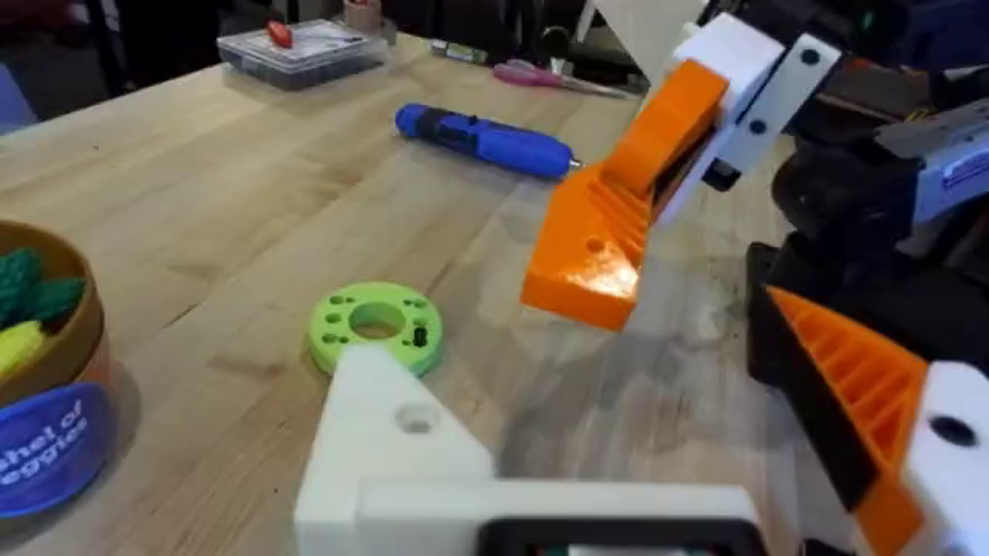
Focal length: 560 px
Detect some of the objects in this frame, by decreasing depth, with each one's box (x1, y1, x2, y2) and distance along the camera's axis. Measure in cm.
- pink scissors: [493, 59, 630, 97], 87.8 cm
- clear plastic box: [218, 20, 389, 90], 74.6 cm
- blue electric screwdriver: [396, 103, 581, 179], 60.2 cm
- green plastic ring: [308, 283, 444, 377], 39.7 cm
- green toy vegetable: [0, 249, 85, 329], 23.6 cm
- brown round basket: [0, 221, 104, 408], 23.5 cm

